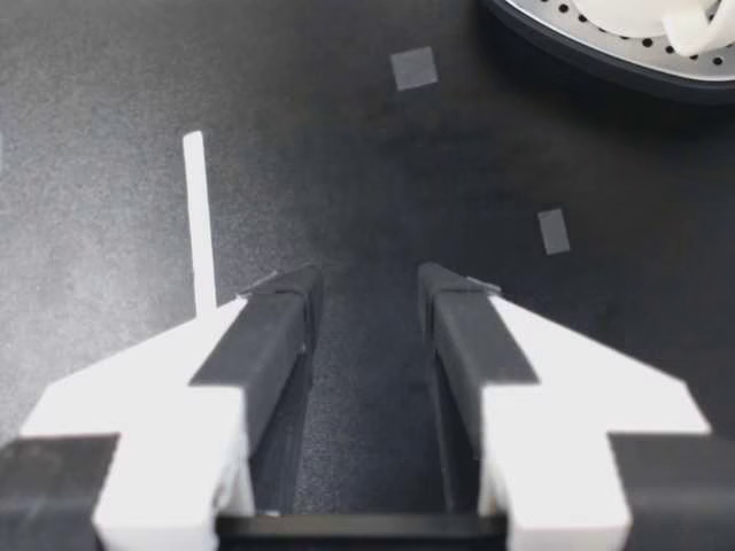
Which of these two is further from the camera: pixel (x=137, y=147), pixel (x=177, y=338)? pixel (x=137, y=147)
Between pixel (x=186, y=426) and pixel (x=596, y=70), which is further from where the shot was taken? pixel (x=596, y=70)
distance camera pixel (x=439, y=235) 32 centimetres
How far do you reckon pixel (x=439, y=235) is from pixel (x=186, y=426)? 26 centimetres
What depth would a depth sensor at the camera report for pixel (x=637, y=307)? 30 centimetres
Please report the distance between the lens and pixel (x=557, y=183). 32 centimetres
